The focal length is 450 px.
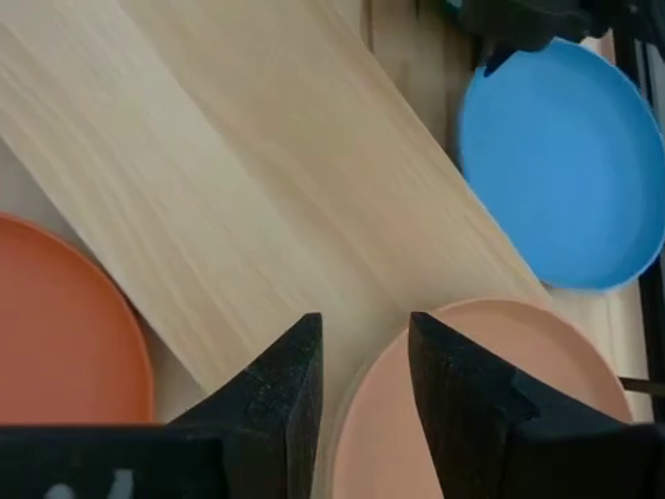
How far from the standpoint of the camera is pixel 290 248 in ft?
0.800

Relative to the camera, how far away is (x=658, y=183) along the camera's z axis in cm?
37.2

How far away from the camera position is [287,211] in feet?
0.810

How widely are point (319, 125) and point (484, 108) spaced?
5.94 inches

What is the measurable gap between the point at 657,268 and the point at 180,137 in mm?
376

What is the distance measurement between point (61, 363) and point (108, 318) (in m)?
0.038

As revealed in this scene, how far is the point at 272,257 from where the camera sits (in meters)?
0.239

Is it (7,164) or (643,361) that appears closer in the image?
(7,164)

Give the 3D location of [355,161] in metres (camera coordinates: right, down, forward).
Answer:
(0.013, -0.051, 0.265)

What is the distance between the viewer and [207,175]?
23.6 centimetres

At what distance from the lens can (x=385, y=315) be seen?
0.255m

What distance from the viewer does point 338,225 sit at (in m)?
0.255

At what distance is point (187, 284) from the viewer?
0.733 ft

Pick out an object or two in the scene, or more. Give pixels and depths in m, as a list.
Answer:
- tan plate [387,427]: 0.240 m

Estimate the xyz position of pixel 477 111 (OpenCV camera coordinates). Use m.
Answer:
(0.108, -0.103, 0.338)

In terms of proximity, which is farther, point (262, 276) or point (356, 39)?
point (356, 39)

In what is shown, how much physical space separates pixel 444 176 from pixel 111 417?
0.235 metres

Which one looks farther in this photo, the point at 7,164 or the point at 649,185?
the point at 649,185
